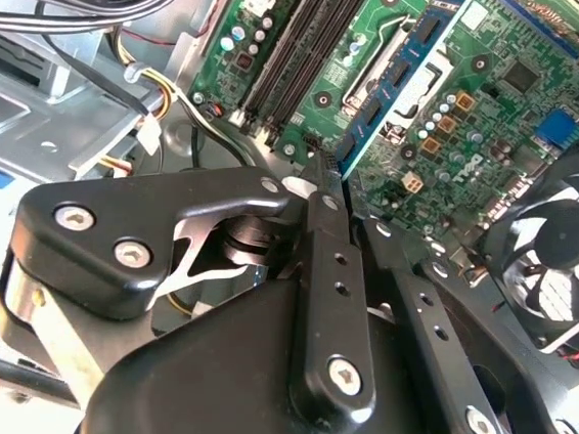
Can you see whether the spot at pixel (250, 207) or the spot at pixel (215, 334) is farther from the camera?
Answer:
The spot at pixel (250, 207) lies farther out.
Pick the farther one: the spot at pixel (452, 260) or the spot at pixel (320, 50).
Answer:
The spot at pixel (452, 260) is further away.
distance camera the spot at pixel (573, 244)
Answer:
The camera is 8.2 inches from the spot at pixel (573, 244).
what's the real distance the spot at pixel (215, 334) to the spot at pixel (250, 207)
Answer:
Somewhere around 1.8 inches.
